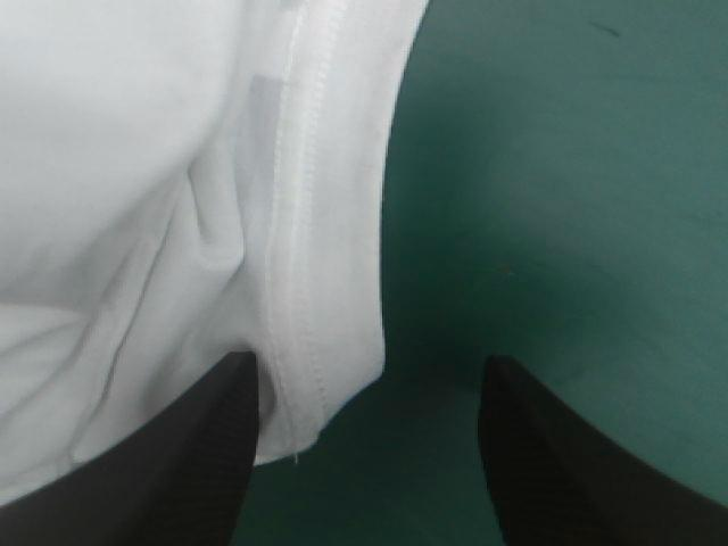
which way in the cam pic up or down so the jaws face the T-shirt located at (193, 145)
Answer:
Up
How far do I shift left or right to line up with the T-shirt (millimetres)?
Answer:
Left 30 mm
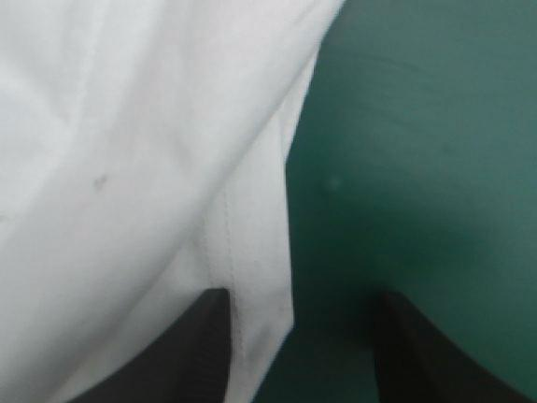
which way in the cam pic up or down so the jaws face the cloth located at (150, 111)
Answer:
Up
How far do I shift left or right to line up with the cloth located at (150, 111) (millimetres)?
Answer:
Left 35 mm
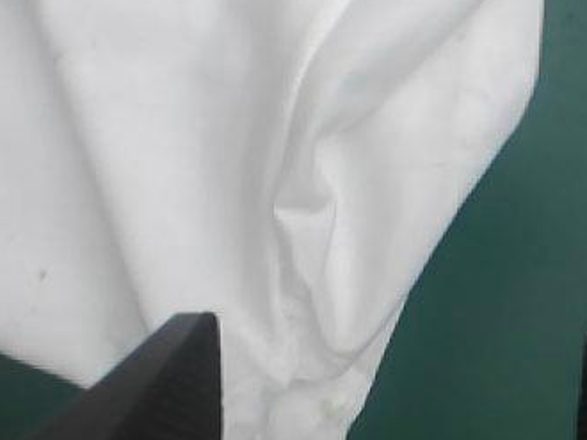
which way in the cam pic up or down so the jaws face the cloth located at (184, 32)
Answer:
Up
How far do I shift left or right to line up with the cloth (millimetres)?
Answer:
Left 66 mm
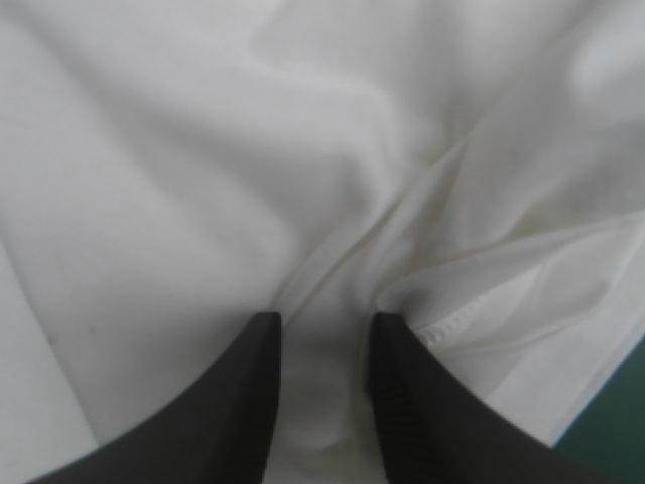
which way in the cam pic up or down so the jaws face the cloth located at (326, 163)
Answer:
Up
